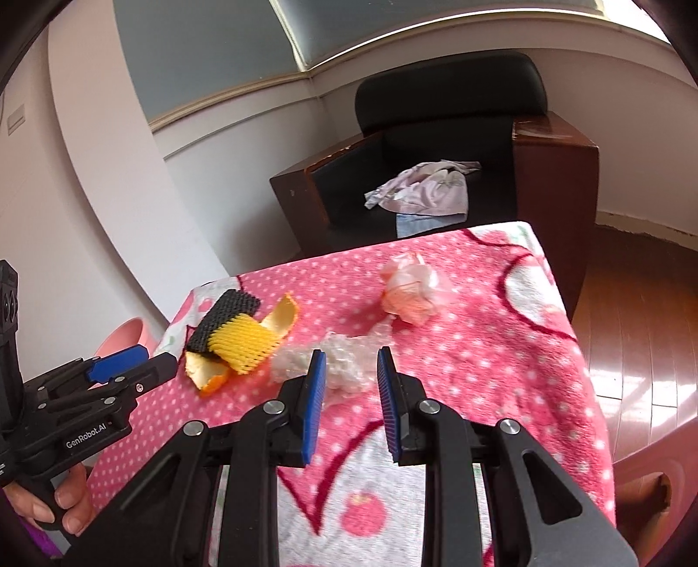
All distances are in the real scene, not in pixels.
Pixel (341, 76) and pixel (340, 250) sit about 41.1 in from each other.
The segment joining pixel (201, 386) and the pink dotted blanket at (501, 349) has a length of 11.4 in.
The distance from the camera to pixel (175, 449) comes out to 2.1 in.
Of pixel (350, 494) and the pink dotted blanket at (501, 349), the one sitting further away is the pink dotted blanket at (501, 349).
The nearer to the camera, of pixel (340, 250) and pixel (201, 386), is pixel (201, 386).
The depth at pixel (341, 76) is 43.0 in.
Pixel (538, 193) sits 15.9 in from the camera.
